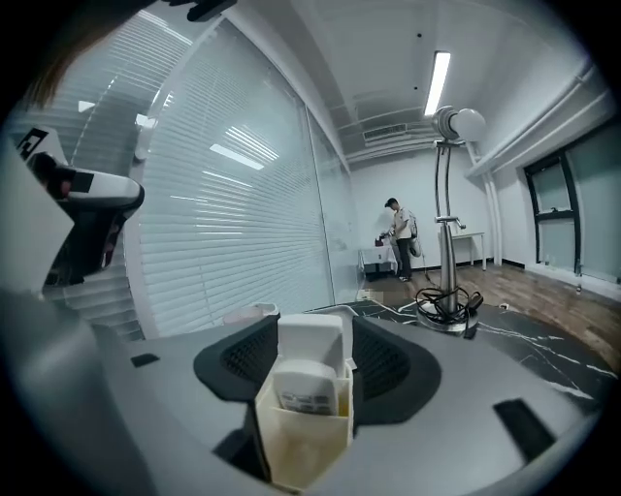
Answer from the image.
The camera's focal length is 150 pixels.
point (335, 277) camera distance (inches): 49.8
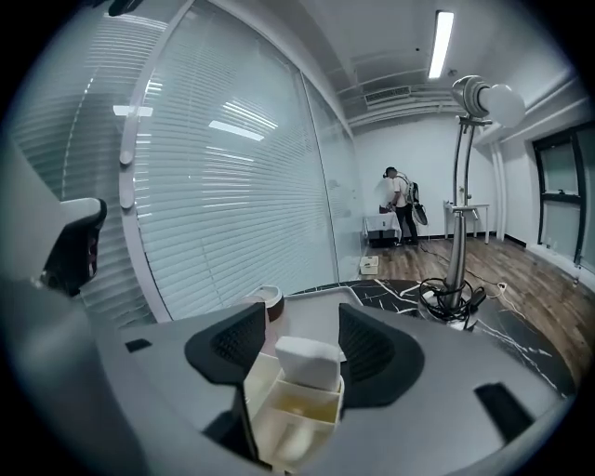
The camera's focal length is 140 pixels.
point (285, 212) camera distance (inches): 26.4
